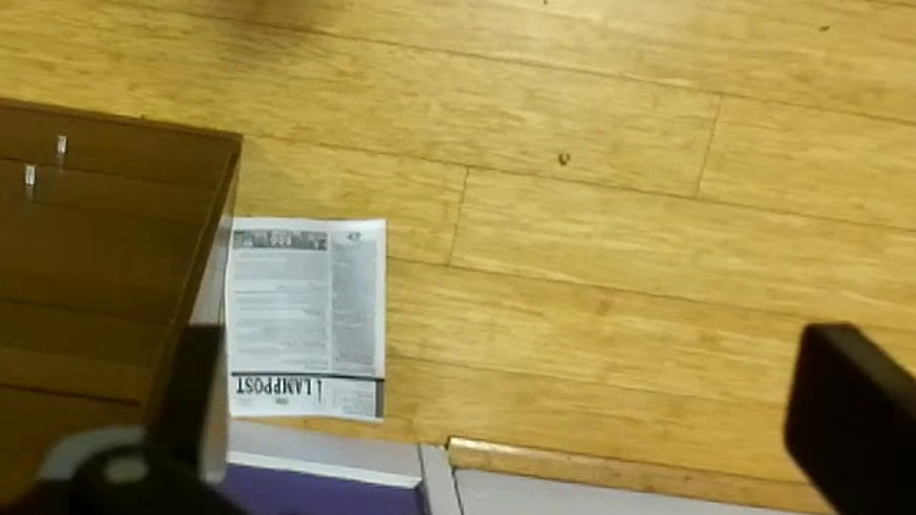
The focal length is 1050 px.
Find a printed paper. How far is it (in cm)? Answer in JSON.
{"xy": [305, 316], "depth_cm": 140.2}
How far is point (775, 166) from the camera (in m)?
1.342
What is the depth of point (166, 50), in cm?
129.6
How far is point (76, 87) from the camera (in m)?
1.311
